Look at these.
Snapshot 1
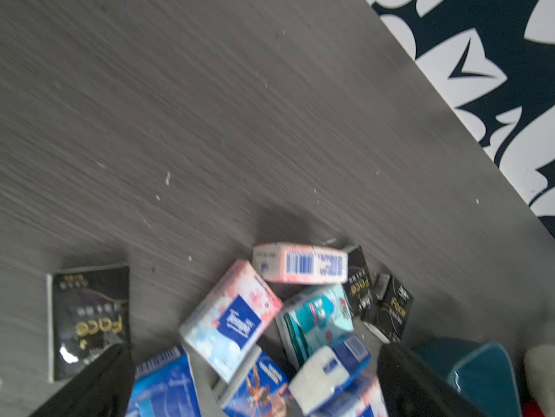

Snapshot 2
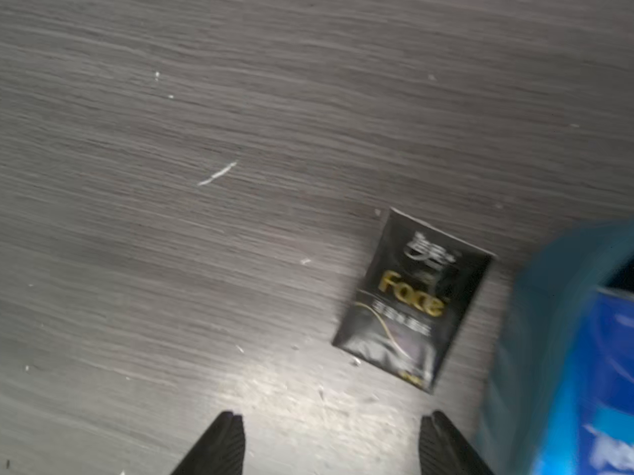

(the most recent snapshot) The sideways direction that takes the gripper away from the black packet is left.
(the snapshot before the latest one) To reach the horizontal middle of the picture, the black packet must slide right.
